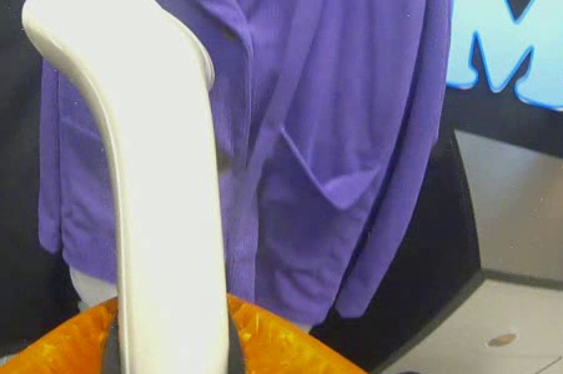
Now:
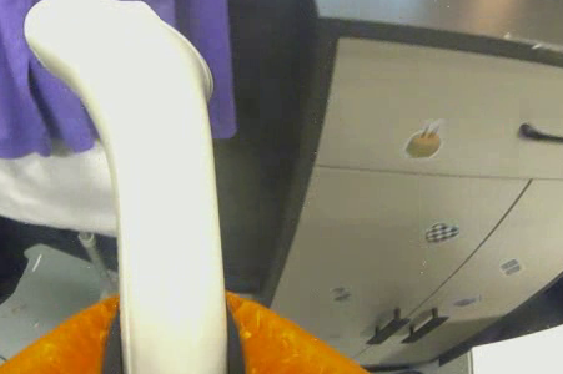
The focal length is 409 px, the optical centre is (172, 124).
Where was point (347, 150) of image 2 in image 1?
[446, 339]
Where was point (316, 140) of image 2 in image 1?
[427, 330]
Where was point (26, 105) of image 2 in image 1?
hidden
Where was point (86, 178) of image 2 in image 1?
hidden
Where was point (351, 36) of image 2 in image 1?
[494, 273]
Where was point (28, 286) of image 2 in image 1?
hidden
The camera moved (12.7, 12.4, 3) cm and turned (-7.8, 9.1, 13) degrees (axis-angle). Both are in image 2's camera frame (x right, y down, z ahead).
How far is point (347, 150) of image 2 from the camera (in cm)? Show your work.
Match in image 1: (446, 339)
Lens distortion: too large to triangulate
Depth by eye ~ 34.4 cm
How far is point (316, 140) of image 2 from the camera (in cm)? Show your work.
Match in image 1: (427, 330)
Lens distortion: too large to triangulate
Depth by eye ~ 34.9 cm
